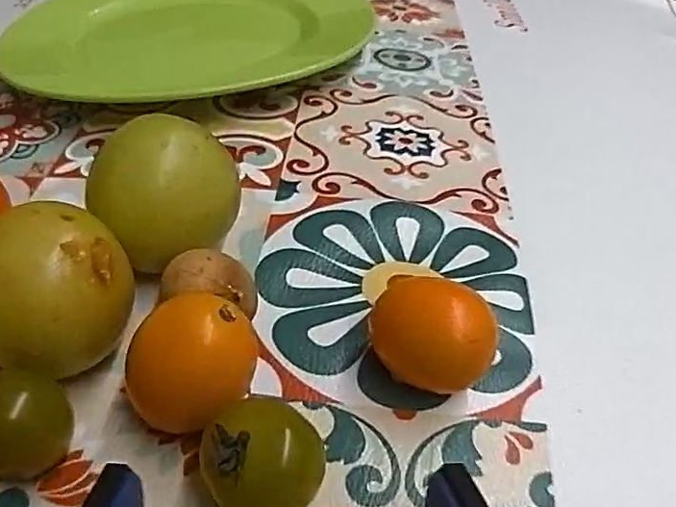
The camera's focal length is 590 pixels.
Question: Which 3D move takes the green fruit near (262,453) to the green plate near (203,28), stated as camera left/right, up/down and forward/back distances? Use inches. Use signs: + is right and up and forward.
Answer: (-1.7, 7.9, 7.8)

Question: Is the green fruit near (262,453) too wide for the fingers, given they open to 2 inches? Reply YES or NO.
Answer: NO

